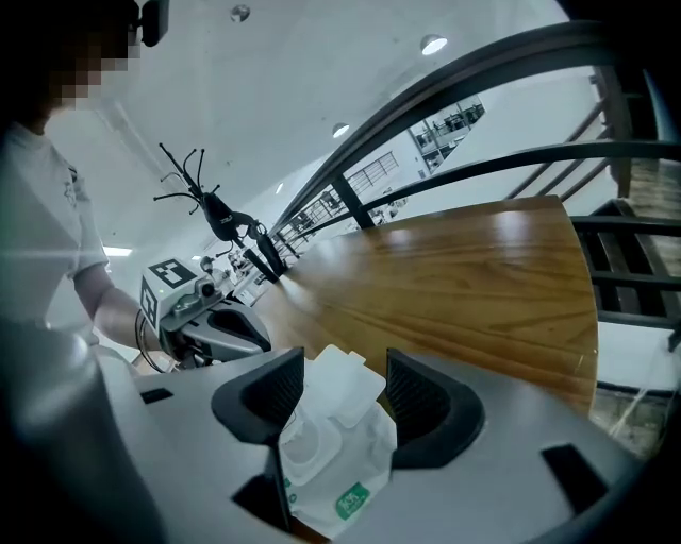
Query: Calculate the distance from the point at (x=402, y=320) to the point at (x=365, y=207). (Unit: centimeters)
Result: 55.9 cm
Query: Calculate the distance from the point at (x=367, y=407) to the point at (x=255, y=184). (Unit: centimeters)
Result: 530.3 cm
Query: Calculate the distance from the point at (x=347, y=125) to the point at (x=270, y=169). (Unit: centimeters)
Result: 245.4 cm
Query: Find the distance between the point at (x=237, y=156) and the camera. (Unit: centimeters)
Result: 303.5 cm
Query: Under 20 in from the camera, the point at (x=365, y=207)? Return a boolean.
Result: false
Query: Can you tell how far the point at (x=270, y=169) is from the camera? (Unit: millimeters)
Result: 3995 mm
